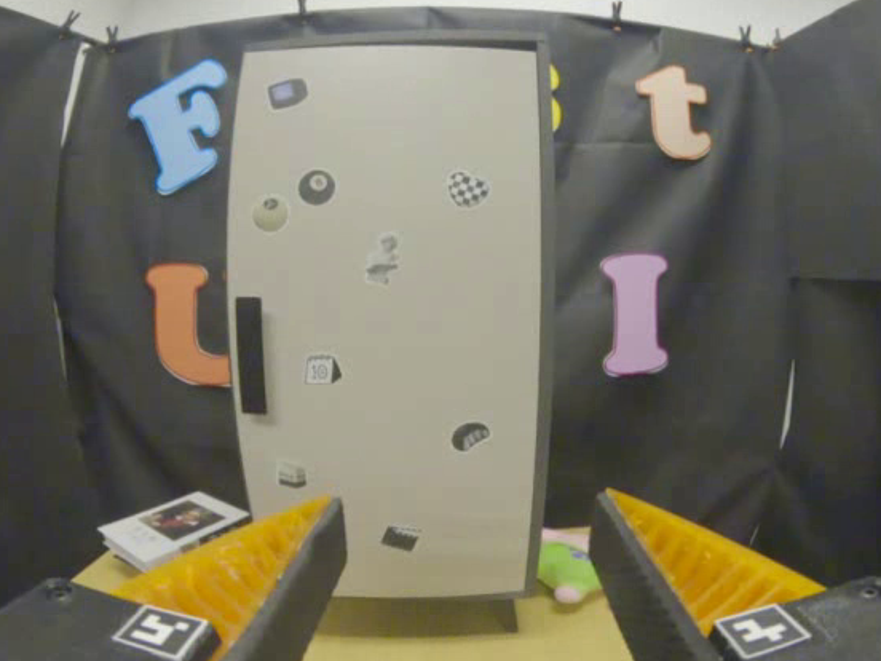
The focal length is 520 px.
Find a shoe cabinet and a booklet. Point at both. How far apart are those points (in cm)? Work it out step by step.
Shoe cabinet: at (388, 320), depth: about 61.1 cm
Booklet: at (171, 529), depth: about 73.3 cm
Difference in the image plane: about 58.5 cm
Depth difference = 73.3 - 61.1 = 12.2 cm
Total distance = sqrt(difference in the image plane^2 + depth difference^2) = sqrt(58.5^2 + 12.2^2) = 59.8 cm
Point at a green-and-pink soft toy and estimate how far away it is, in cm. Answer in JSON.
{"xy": [567, 570], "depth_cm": 74.6}
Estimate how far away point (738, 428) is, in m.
1.207
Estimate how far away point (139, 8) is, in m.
1.132
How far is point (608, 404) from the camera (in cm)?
122.0
